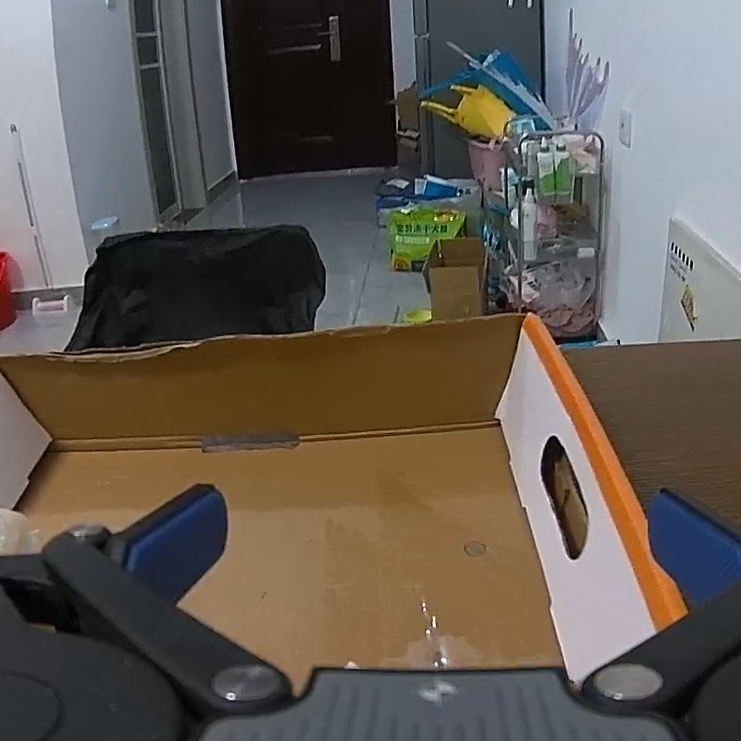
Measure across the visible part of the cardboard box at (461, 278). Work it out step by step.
Real size: about 18.6 cm
Edge pixels: (425, 278), (485, 278)
Size in the image = 485 - 425 = 60 px
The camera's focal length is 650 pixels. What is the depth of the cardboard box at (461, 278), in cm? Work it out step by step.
Depth = focal length * real size / size in the image = 650 * 18.6 / 60 = 201.5 cm
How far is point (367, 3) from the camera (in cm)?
410.8
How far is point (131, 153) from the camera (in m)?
2.963
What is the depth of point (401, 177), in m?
4.261
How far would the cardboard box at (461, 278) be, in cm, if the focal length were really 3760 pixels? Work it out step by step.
Depth = focal length * real size / size in the image = 3760 * 18.6 / 60 = 1165.6 cm
